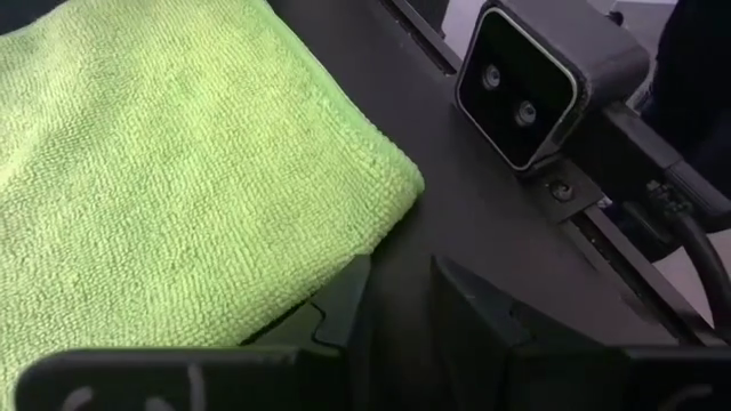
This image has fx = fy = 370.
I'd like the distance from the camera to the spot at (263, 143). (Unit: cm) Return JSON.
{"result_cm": 14.4}

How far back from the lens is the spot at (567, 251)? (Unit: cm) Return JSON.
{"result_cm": 12.4}

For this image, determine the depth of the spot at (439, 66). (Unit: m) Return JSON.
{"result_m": 0.165}

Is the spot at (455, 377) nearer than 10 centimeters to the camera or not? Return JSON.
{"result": true}

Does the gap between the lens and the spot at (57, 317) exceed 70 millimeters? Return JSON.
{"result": true}

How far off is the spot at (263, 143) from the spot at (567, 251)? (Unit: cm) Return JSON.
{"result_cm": 11.7}

